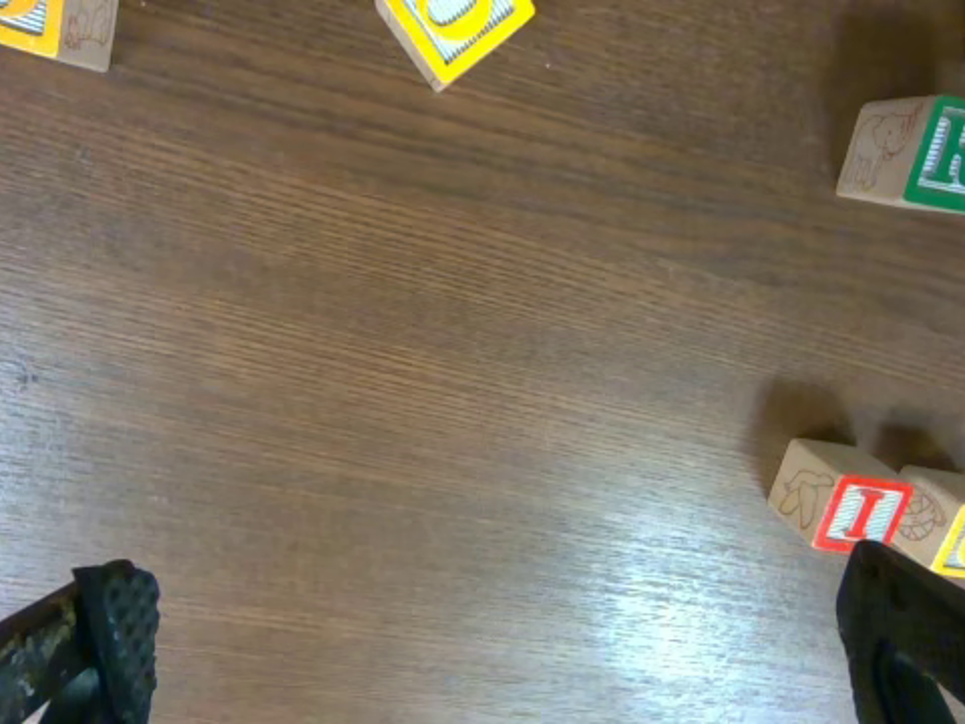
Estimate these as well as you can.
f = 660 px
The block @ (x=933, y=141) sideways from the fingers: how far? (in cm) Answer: From here, 13.2 centimeters to the right.
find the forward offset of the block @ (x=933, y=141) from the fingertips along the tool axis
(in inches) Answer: I'd say 4.9 inches.
